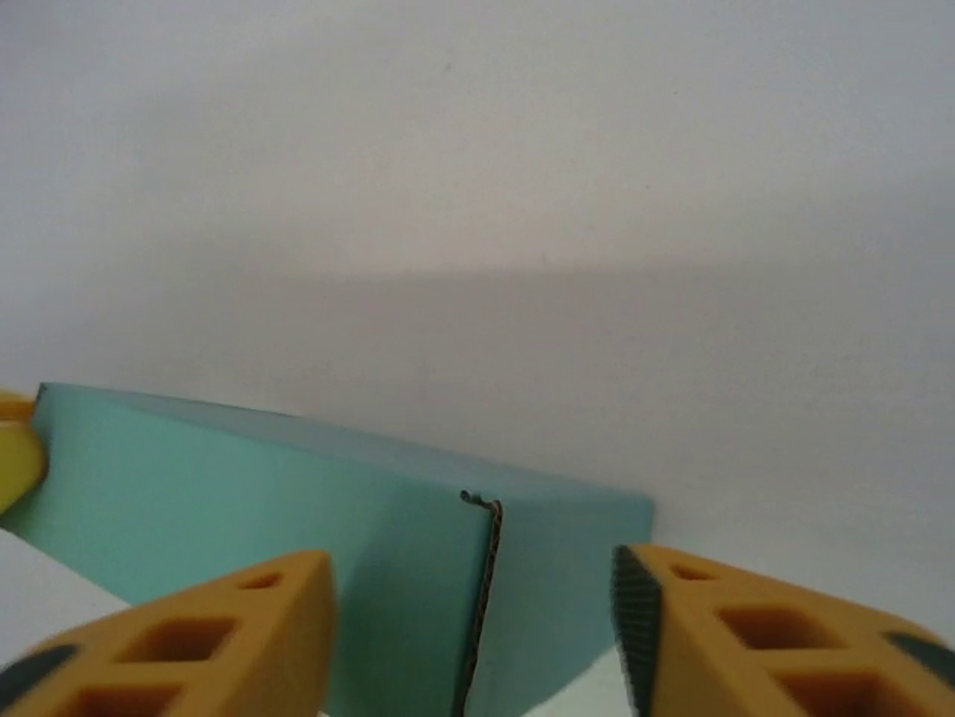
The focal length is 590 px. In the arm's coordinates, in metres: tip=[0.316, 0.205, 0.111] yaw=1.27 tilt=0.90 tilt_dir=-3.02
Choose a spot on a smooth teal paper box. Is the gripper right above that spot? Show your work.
Smooth teal paper box: pixel (472, 563)
Going straight down, the gripper lands at: (486, 579)
Error right in the image ~ 0.001 m
Error up in the image ~ 0.003 m
Image right, in the arm's axes = (cos(yaw), sin(yaw)) = (cos(1.27), sin(1.27)) = (0.296, 0.955)
Image up, in the arm's axes = (-sin(yaw), cos(yaw)) = (-0.955, 0.296)
Move = error right * image right + error up * image up = 0.001 * (0.296, 0.955) + 0.003 * (-0.955, 0.296) = (-0.003, 0.002) m
Target = tip + move = (0.316, 0.205) + (-0.003, 0.002) = (0.313, 0.207) m
Distance to move = sqrt((-0.003)**2 + 0.002**2) = 0.004 m
Lined up (within 0.02 m)? 0.004 < 0.02, so yes
